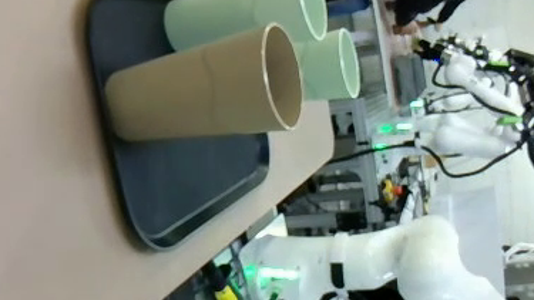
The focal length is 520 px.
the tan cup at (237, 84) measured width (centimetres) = 6.9
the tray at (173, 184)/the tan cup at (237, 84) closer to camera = tan cup
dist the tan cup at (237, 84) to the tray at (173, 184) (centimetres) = 18.5
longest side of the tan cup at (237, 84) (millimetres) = 164
